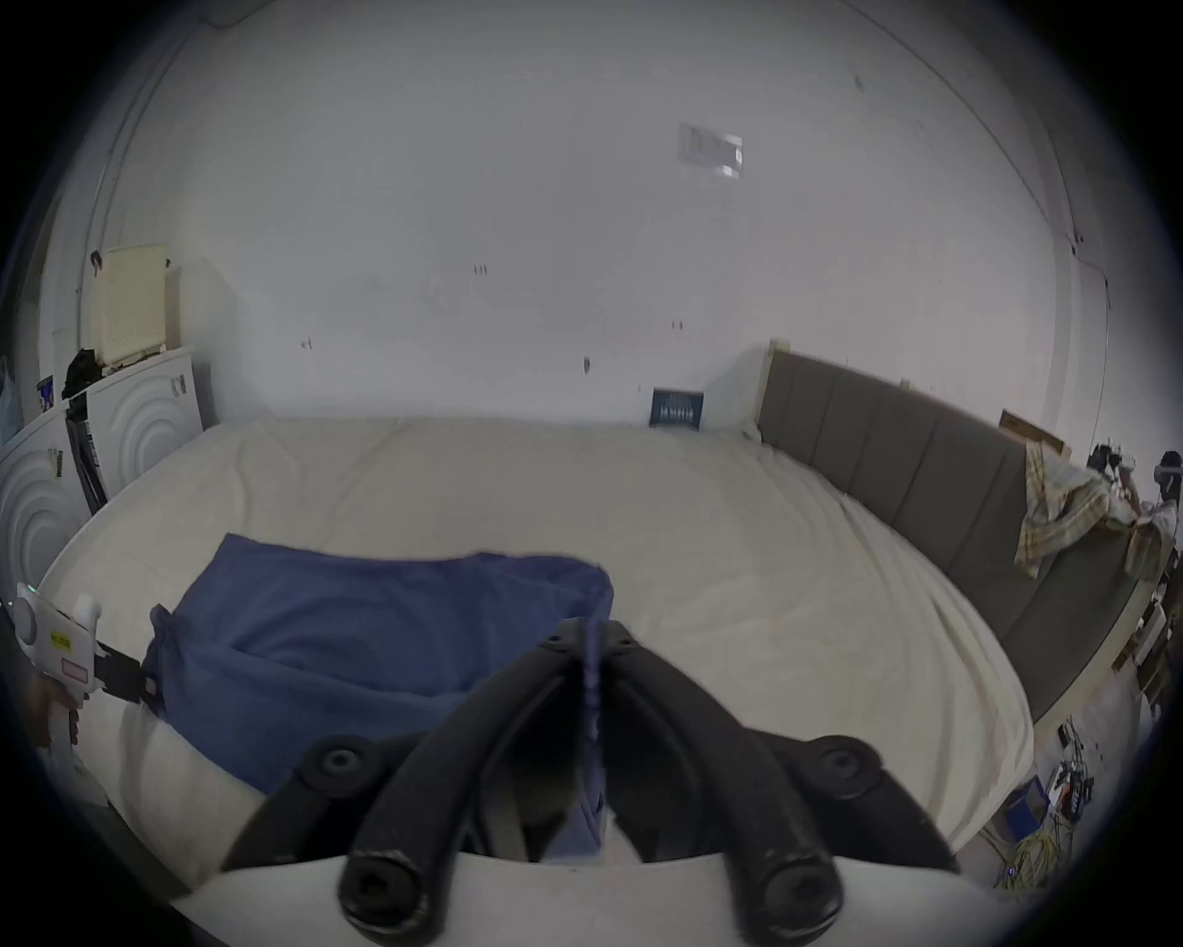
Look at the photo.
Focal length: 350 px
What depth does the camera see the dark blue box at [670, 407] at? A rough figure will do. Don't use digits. One thousand one hundred twenty-seven millimetres.
